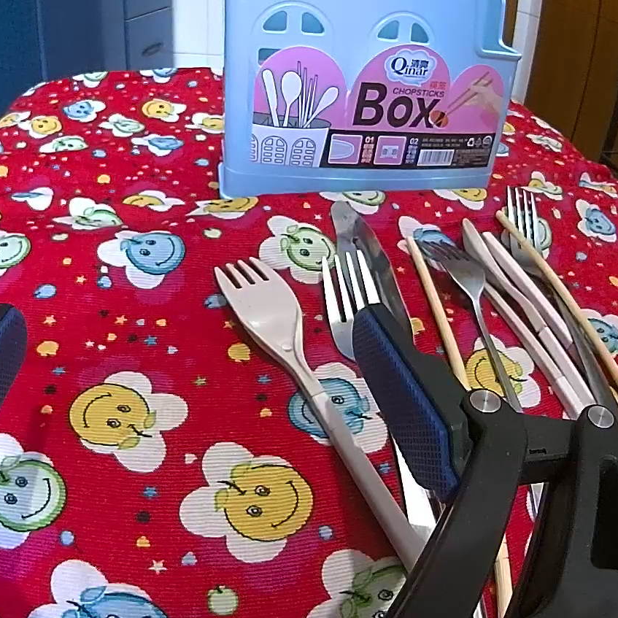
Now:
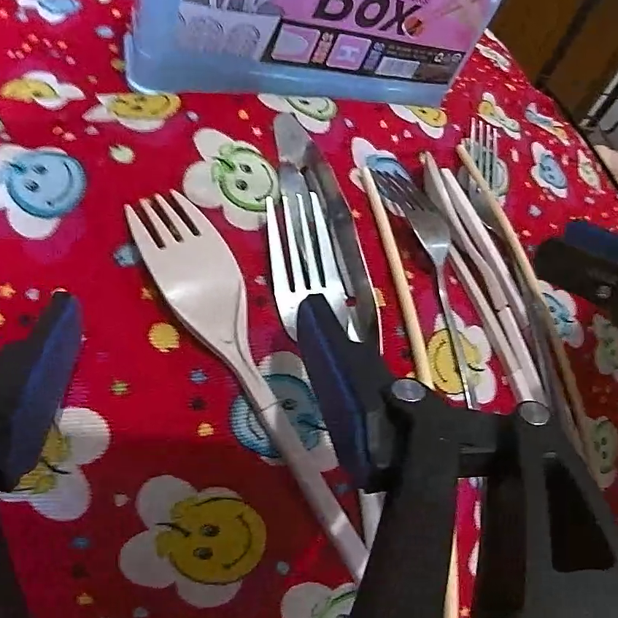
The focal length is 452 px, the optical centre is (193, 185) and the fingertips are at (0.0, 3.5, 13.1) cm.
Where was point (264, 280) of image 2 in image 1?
[322, 317]
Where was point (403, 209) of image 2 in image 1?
[445, 265]
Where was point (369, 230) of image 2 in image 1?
[411, 280]
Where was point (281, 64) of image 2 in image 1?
[336, 167]
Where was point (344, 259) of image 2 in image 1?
[386, 296]
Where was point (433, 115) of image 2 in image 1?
[474, 192]
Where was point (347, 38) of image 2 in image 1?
[386, 138]
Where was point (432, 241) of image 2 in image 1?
[467, 282]
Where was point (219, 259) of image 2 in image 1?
[282, 296]
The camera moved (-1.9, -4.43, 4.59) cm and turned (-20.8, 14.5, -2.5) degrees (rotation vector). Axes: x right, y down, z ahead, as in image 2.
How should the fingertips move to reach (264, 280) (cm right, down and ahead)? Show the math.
In image 1: (322, 317)
Lens distortion: small
Without the rotation = (322, 317) rotated by (20.8, -14.5, 2.5) degrees = (199, 149)
Disparity in y = 149 - 280 = -131 px
Pixels from centre = 149 - 185 = -36 px
Depth = (focal length * move down - pixels from centre * move ahead) / disparity = (452 * (-4.43) - (-36) * 4.59) / (-131) = (-2002.36 - (-165.24)) / (-131) = -1837.12 / (-131) = 14.0 cm
Right of the camera = (x - centre x) * depth / focal length = (264 - 193) * 14.0 / 452 = 2.2 cm
Down from the camera = (y - centre y) * depth / focal length = (280 - 185) * 14.0 / 452 = 2.9 cm
Offset = (right, down, depth) - fingertips = (2.2, 2.9, 14.0) - (0.0, 3.5, 13.1) = (2.2, -0.6, 0.9) cm
Between the fingers? maybe
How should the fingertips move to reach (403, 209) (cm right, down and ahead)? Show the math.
In image 1: (445, 265)
Lens distortion: too large to triangulate
Depth ~ 17.0 cm
Right of the camera ~ 8.6 cm
Down from the camera ~ 1.0 cm
Offset = (right, down, depth) - fingertips = (8.6, 1.0, 17.0) - (0.0, 3.5, 13.1) = (8.6, -2.5, 3.9) cm
Between the fingers? no
